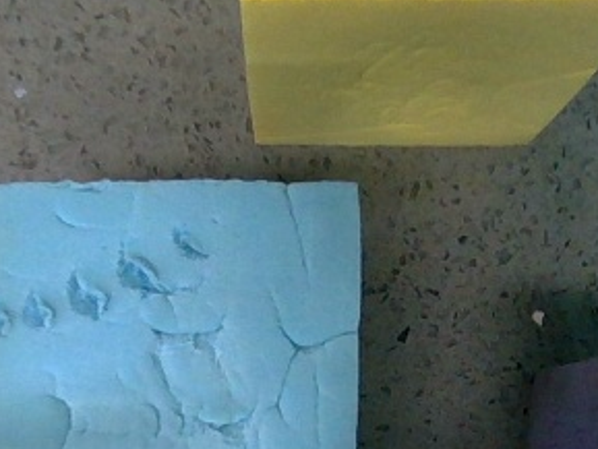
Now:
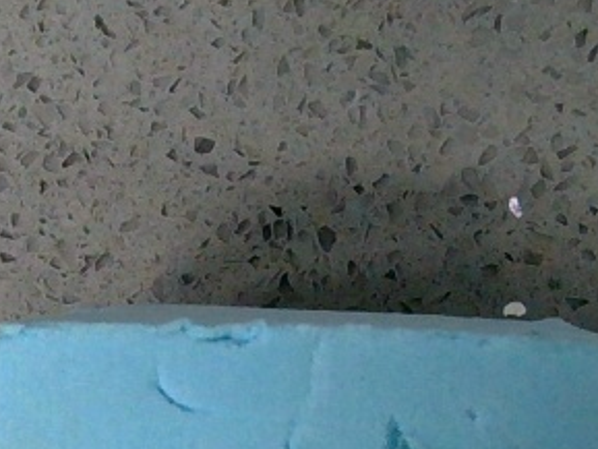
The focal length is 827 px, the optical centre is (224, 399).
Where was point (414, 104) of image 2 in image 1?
out of view
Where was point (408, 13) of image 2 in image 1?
out of view
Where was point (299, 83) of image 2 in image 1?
out of view
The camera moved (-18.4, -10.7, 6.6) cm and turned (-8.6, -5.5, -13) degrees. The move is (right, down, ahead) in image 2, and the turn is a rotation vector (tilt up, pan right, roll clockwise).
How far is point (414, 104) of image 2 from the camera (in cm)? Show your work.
Match in image 1: out of view, so can't triangulate
Depth by eye: about 11.7 cm
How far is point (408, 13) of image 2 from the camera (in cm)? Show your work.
Match in image 1: out of view, so can't triangulate
Depth by eye: about 11.6 cm
